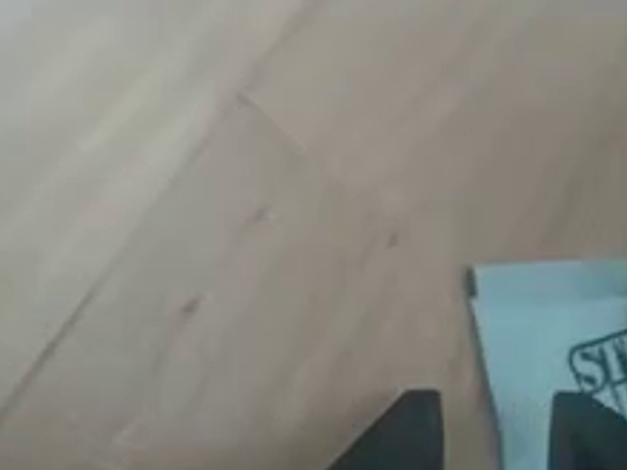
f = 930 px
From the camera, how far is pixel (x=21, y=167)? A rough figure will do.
It's 9 cm away.

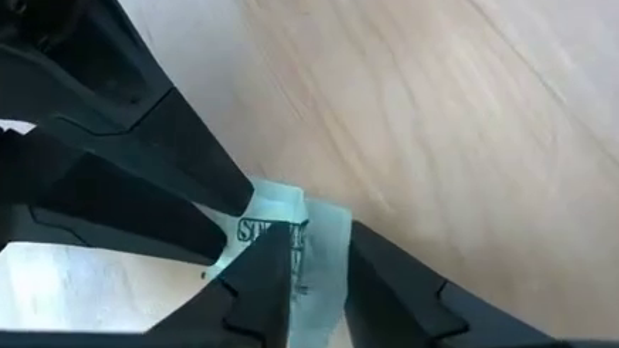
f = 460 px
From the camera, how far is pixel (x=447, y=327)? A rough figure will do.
It's 6 cm away.

